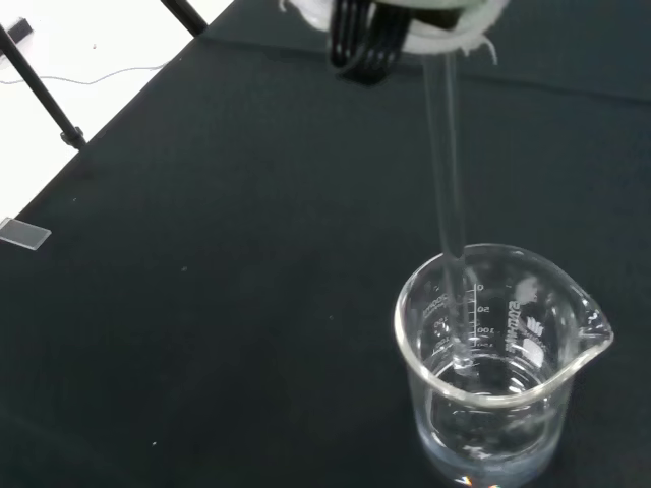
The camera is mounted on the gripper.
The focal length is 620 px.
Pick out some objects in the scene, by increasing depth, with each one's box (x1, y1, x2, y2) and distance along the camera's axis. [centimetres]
1. clear glass beaker: [395, 244, 613, 488]; 26.3 cm
2. black tripod: [0, 24, 85, 149]; 106.6 cm

